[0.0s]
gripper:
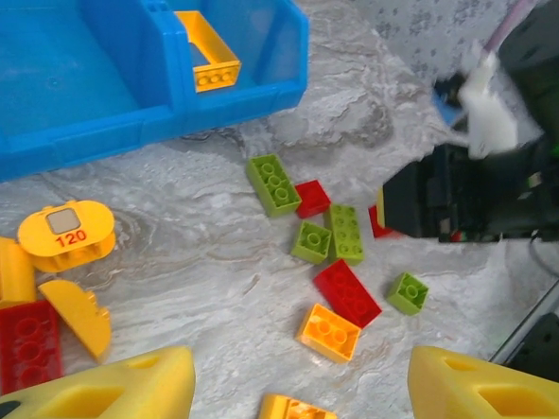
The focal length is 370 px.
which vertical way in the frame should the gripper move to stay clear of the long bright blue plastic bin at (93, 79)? Down
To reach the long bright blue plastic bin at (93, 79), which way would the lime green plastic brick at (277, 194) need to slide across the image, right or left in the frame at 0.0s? Left
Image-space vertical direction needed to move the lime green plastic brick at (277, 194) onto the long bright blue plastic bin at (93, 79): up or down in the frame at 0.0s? Up
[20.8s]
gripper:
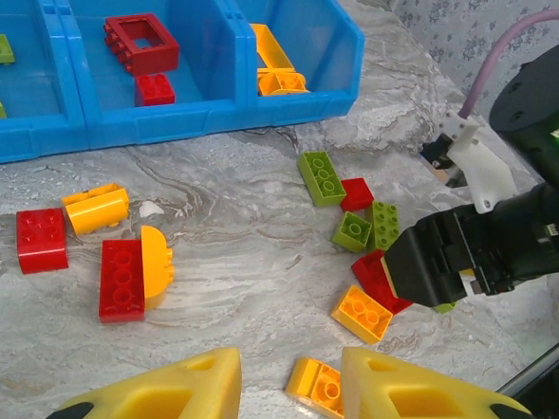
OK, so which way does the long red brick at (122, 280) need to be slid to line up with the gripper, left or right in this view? Right
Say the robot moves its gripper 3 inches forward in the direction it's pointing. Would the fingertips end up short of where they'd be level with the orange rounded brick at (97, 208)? Yes
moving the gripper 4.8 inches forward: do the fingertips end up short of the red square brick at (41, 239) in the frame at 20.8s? Yes
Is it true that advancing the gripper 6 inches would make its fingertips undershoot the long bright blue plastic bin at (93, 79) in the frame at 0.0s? Yes
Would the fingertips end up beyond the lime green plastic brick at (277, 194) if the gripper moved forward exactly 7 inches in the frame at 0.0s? No
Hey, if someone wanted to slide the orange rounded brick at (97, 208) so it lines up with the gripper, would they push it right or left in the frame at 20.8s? Right
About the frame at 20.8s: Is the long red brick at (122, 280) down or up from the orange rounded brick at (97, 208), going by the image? Down
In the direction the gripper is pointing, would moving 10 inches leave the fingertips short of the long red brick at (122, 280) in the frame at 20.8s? No
